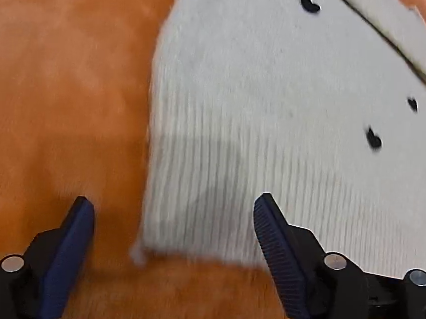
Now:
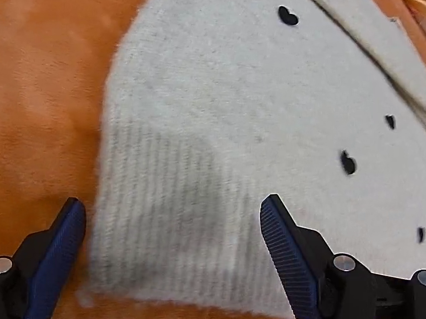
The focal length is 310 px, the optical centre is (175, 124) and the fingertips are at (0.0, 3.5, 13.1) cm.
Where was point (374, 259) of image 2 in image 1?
[403, 234]
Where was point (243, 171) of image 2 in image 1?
[277, 141]
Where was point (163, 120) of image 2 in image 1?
[204, 93]
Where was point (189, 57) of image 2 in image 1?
[223, 40]
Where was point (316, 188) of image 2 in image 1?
[345, 161]
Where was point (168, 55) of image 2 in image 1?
[205, 38]
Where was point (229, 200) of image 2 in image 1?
[267, 167]
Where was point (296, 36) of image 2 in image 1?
[318, 23]
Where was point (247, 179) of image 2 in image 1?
[281, 149]
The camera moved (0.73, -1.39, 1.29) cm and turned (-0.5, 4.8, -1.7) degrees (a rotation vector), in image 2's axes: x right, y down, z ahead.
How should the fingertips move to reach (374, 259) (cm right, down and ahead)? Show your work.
Match in image 1: (403, 234)
Lens distortion: too large to triangulate
Depth by eye ~ 17.8 cm
Right of the camera ~ 14.7 cm
Down from the camera ~ 10.0 cm
Offset = (right, down, depth) - fingertips = (14.7, 10.0, 17.8) - (0.0, 3.5, 13.1) = (14.7, 6.5, 4.7) cm
Between the fingers? no
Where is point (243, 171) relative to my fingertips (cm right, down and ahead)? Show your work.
Match in image 1: (277, 141)
Lens distortion: small
Without the rotation = (277, 141) rotated by (0.5, -4.8, 1.7) degrees = (248, 140)
Parallax in y = 140 - 171 = -31 px
Pixels from centre = 140 - 124 = 16 px
Depth = (focal length * move down - pixels from centre * move ahead) / parallax = (310 * (-1.39) - 16 * 1.29) / (-31) = (-430.9 - 20.64) / (-31) = -451.54 / (-31) = 14.6 cm
Right of the camera = (x - centre x) * depth / focal length = (243 - 175) * 14.6 / 310 = 3.2 cm
Down from the camera = (y - centre y) * depth / focal length = (171 - 124) * 14.6 / 310 = 2.2 cm
Offset = (right, down, depth) - fingertips = (3.2, 2.2, 14.6) - (0.0, 3.5, 13.1) = (3.2, -1.3, 1.5) cm
Between the fingers? no
